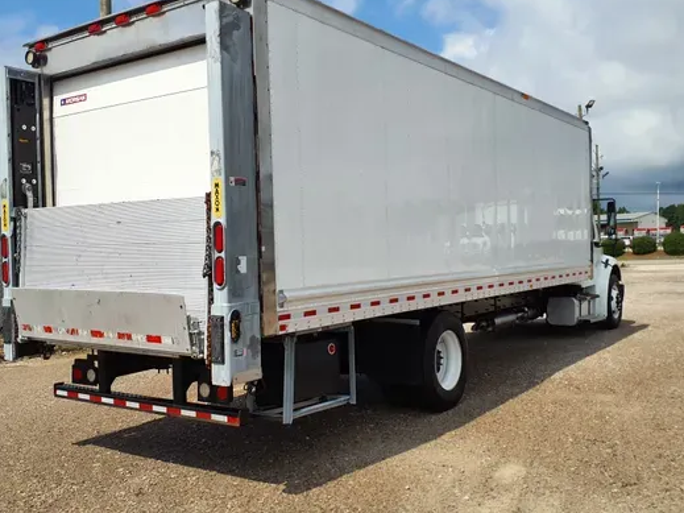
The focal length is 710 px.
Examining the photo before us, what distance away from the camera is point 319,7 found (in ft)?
17.9

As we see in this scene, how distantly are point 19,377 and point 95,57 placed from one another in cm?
566

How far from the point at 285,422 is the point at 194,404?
67cm

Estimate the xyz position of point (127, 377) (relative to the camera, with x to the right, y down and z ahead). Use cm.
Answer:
(-278, 157, 918)

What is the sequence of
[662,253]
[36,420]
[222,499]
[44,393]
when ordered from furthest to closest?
[662,253]
[44,393]
[36,420]
[222,499]

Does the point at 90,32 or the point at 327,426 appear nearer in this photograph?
the point at 90,32

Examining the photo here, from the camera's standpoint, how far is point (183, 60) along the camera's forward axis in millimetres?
5191

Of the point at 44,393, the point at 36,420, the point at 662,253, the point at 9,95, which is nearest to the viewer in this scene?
the point at 9,95

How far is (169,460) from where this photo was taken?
5.87m

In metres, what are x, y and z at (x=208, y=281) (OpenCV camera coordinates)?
(-0.89, 0.17, 4.74)

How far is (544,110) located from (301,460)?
632 centimetres

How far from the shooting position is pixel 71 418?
285 inches

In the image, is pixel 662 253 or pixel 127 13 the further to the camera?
pixel 662 253

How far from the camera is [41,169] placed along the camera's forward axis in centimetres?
612

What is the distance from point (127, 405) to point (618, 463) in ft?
12.6

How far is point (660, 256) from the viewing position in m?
49.2

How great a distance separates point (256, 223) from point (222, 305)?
620 mm

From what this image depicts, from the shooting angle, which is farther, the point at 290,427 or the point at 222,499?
the point at 290,427

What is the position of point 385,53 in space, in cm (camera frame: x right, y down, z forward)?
(39, -180, 628)

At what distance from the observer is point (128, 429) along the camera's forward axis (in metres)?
6.83

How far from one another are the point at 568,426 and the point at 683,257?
44.3 m

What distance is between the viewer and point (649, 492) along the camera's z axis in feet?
16.3

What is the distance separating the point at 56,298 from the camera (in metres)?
5.57
